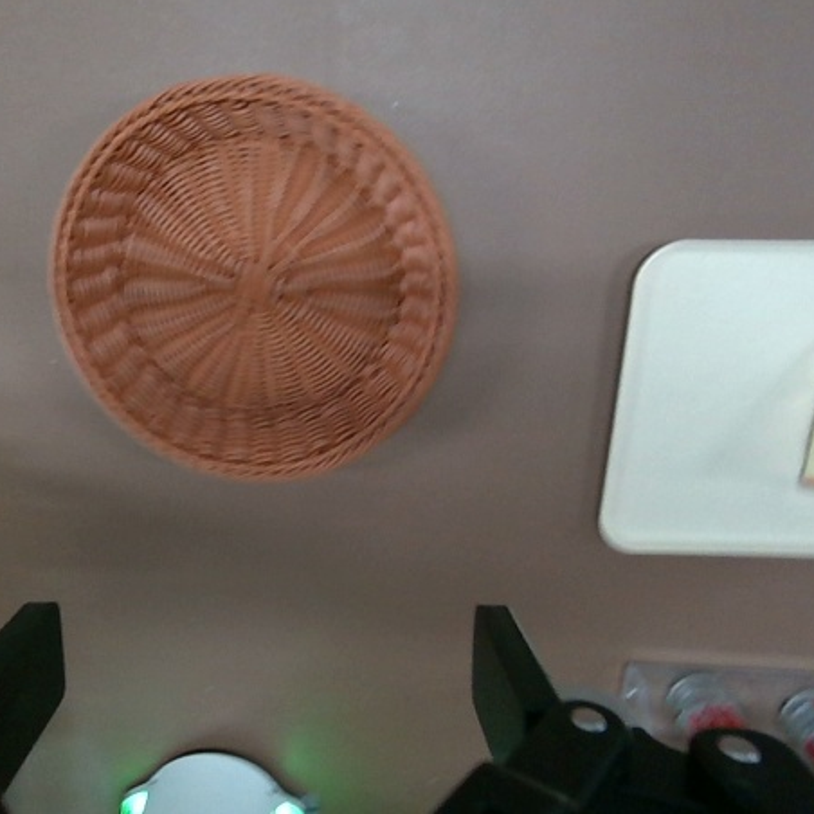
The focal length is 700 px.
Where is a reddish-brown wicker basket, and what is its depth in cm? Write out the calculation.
Location: (254, 265)
Opposite edges: (253, 76), (253, 478)
Size in pixels = 478 - 76 = 402 px
Physical size ≈ 28.9 cm
Distance = focal length * physical size / size in pixels = 700 * 28.9 / 402 = 50.3 cm
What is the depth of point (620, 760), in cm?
9.6
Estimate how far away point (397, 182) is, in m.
0.473
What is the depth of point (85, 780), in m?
0.738
